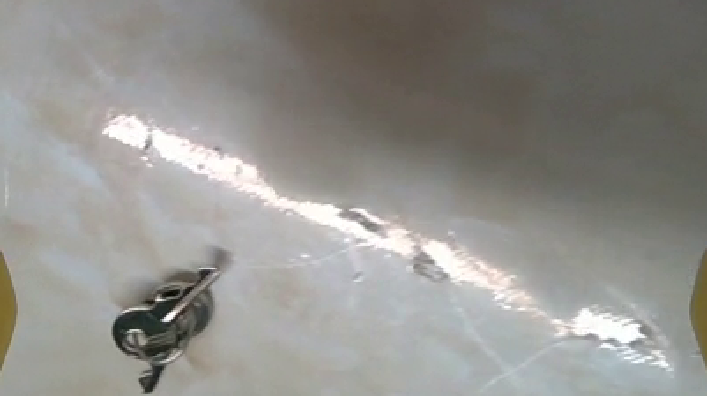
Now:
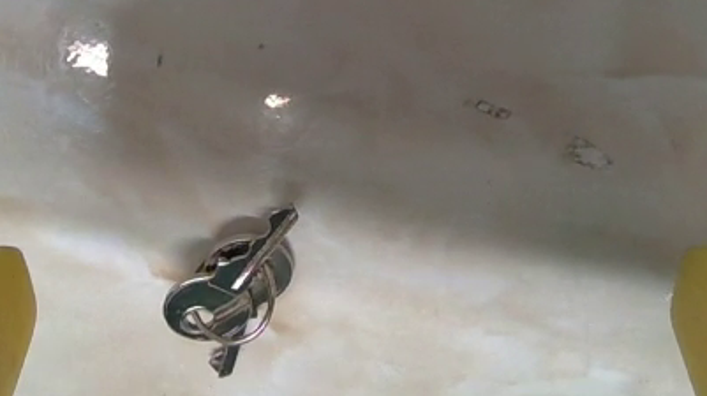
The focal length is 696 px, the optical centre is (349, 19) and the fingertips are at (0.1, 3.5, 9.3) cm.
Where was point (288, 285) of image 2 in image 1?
[205, 328]
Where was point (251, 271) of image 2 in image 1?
[179, 310]
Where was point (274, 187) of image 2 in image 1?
[207, 250]
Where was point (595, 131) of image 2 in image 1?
[436, 250]
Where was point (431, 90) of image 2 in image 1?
[325, 200]
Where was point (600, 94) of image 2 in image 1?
[442, 225]
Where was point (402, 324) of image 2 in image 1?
[282, 377]
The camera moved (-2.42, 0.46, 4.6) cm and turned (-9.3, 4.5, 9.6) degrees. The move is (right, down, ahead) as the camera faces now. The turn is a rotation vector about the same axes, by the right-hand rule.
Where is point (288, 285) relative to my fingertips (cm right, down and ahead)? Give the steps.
Match in image 1: (205, 328)
Lens distortion: small
Corrected for the turn = (205, 328) rotated by (9.3, -4.5, -9.6) degrees = (200, 228)
Disparity in x = 200 - 288 = -88 px
Pixels from centre = 200 - 349 = -149 px
Depth = (focal length * move right - pixels from centre * move ahead) / disparity = (696 * (-2.42) - (-149) * 4.6) / (-88) = (-1684.32 - (-685.4)) / (-88) = -998.92 / (-88) = 11.4 cm
Right of the camera = (x - centre x) * depth / focal length = (288 - 349) * 11.4 / 696 = -1.0 cm
Down from the camera = (y - centre y) * depth / focal length = (285 - 19) * 11.4 / 696 = 4.4 cm
From the fingertips = (right, down, depth) - fingertips = (-1.0, 4.4, 11.4) - (0.1, 3.5, 9.3) = (-1.1, 0.9, 2.1) cm
Between the fingers? maybe
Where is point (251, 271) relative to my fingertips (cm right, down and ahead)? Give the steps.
Match in image 1: (179, 310)
Lens distortion: small
Corrected for the turn = (179, 310) rotated by (9.3, -4.5, -9.6) degrees = (172, 217)
Disparity in x = 172 - 251 = -79 px
Pixels from centre = 172 - 349 = -177 px
Depth = (focal length * move right - pixels from centre * move ahead) / disparity = (696 * (-2.42) - (-177) * 4.6) / (-79) = (-1684.32 - (-814.2)) / (-79) = -870.12 / (-79) = 11.0 cm
Right of the camera = (x - centre x) * depth / focal length = (251 - 349) * 11.0 / 696 = -1.5 cm
Down from the camera = (y - centre y) * depth / focal length = (271 - 19) * 11.0 / 696 = 4.0 cm
From the fingertips = (right, down, depth) - fingertips = (-1.5, 4.0, 11.0) - (0.1, 3.5, 9.3) = (-1.6, 0.5, 1.7) cm
Between the fingers? maybe
